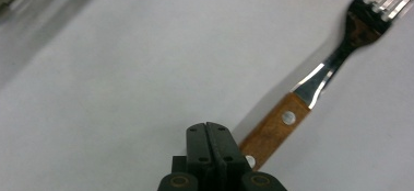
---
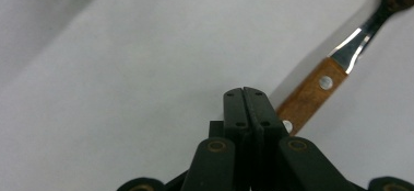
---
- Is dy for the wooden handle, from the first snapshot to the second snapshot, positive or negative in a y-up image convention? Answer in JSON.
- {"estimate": "positive"}
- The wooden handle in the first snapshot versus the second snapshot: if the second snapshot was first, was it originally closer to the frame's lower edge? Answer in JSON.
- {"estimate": "no"}
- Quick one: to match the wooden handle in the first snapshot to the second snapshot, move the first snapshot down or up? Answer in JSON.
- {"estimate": "up"}
